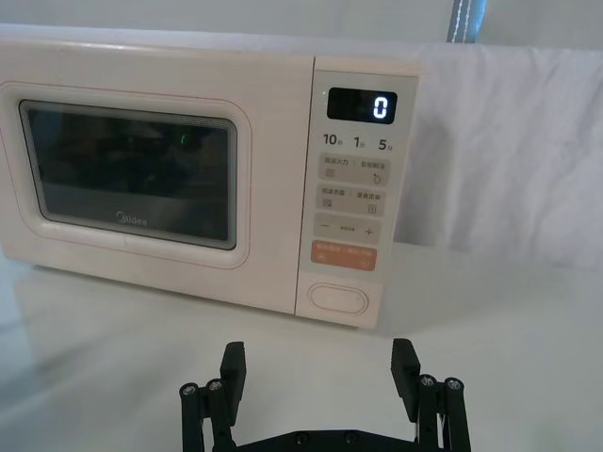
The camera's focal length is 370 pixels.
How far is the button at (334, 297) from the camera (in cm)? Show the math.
True size ≈ 5.7 cm
Endpoints: (308, 293), (367, 303)
Size in the image = √((367 - 308)² + (303 - 293)²) = 60 px
Distance from the camera = focal length · true size / size in the image = 370 · 5.7 / 60 = 35.1 cm
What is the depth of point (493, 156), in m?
0.594
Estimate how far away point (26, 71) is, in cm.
33.0
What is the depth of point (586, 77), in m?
0.532
